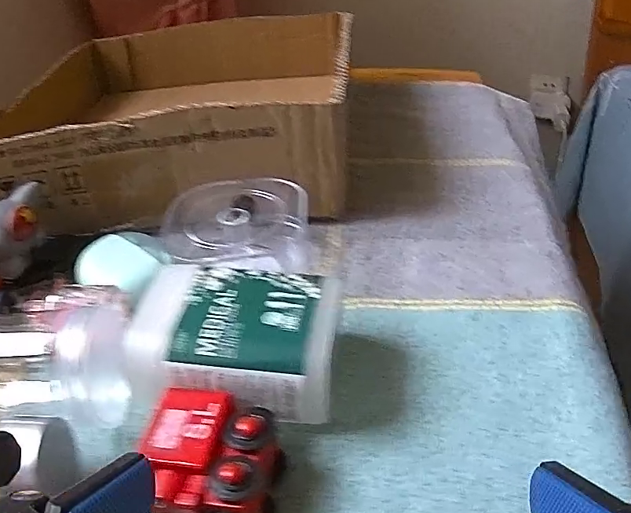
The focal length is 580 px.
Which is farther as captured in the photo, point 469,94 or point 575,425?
point 469,94

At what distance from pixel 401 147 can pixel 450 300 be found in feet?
0.563

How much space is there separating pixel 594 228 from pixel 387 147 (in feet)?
2.152

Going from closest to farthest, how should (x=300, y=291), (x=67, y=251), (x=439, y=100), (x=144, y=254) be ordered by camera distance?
(x=300, y=291), (x=144, y=254), (x=67, y=251), (x=439, y=100)

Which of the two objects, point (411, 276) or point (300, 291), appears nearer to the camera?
point (300, 291)

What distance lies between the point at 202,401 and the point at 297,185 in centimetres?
14.0

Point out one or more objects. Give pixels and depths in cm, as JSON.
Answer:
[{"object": "medical bottle", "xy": [246, 329], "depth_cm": 22.4}, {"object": "red toy train", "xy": [215, 467], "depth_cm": 19.0}, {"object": "cloth-covered table", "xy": [443, 384], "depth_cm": 24.8}]

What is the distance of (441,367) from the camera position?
0.256 metres

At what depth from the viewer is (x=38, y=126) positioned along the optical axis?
426 millimetres

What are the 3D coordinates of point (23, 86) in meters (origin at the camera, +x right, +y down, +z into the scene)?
(-0.429, -0.261, 0.764)

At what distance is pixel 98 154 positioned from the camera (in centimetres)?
32.0

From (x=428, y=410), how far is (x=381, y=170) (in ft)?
0.678

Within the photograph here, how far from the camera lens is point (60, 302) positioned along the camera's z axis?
0.881 ft

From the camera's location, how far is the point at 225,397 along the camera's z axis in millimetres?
214

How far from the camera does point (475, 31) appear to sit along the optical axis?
44.32 inches

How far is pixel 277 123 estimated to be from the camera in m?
0.308

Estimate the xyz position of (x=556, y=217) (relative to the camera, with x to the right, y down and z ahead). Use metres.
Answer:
(0.157, -0.029, 0.363)

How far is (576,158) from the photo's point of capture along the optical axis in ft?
3.333
